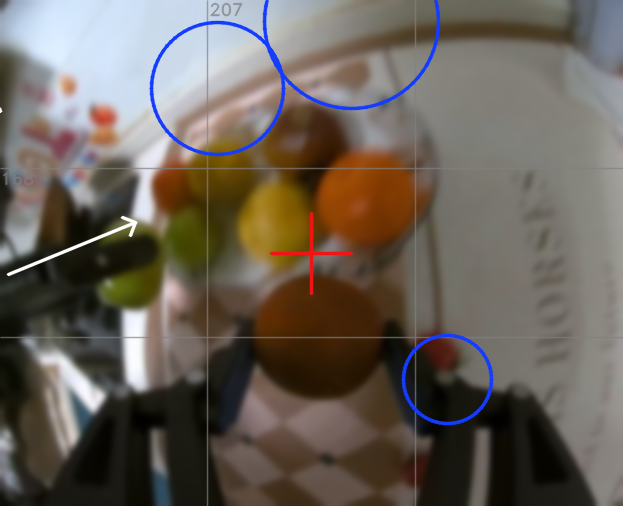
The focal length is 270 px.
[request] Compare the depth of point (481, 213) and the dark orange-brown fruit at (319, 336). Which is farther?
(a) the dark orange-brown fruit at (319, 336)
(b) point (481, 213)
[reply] b
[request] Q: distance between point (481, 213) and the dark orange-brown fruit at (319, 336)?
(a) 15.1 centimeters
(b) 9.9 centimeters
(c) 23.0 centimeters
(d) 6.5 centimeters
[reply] a
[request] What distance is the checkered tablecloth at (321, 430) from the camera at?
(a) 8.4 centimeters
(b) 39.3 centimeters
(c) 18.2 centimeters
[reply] c
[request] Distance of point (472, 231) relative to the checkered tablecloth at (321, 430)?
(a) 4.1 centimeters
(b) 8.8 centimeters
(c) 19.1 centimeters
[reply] c
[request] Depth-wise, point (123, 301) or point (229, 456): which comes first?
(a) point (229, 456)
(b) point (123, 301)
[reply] b
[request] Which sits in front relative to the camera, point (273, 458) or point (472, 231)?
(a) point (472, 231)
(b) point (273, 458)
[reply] a
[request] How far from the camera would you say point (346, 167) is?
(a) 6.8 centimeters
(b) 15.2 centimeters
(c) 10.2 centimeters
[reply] b
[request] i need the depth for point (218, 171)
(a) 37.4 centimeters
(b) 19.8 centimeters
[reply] b
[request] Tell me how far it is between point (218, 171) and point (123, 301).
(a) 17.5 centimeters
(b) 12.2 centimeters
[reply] b
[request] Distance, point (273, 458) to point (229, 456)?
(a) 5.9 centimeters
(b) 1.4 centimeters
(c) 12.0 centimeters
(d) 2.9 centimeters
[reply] a
